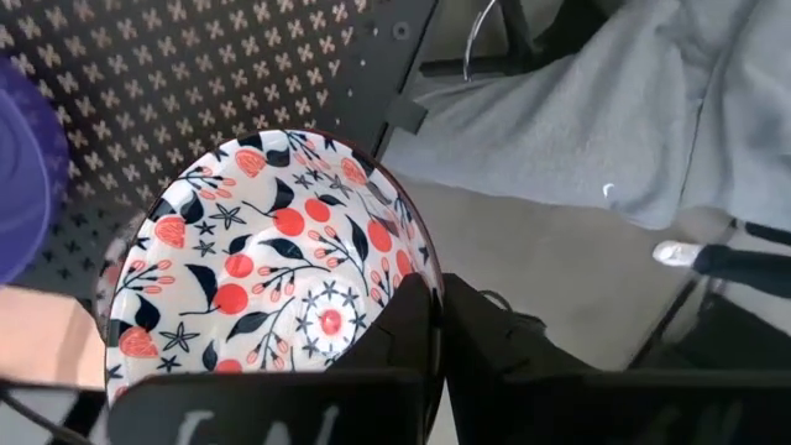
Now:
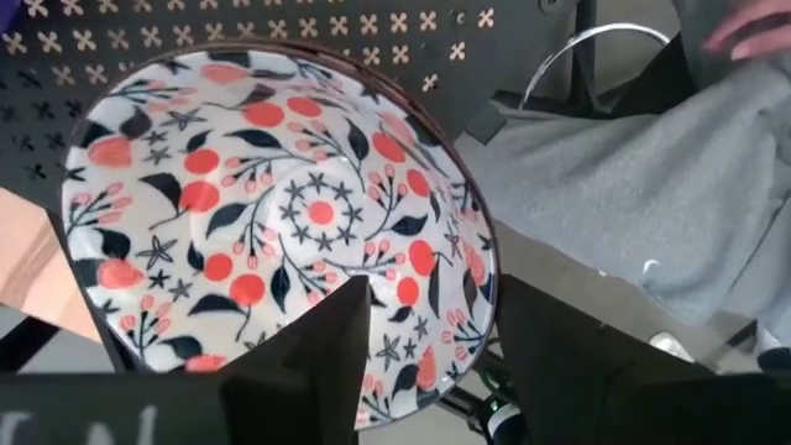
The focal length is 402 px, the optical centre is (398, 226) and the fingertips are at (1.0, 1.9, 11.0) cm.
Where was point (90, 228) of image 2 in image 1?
[135, 293]
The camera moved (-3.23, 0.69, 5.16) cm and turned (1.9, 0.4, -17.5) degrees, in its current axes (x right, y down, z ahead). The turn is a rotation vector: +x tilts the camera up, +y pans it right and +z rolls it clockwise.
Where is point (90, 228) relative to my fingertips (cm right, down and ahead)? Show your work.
Same point in image 1: (135, 293)
Lens distortion: too large to triangulate
Estimated depth ≈ 12.2 cm
Right of the camera ≈ -9.5 cm
Down from the camera ≈ 0.1 cm
From the fingertips = (right, down, depth) - fingertips = (-9.5, 0.1, 12.2) - (1.0, 1.9, 11.0) = (-10.5, -1.8, 1.2) cm
Between the fingers? no
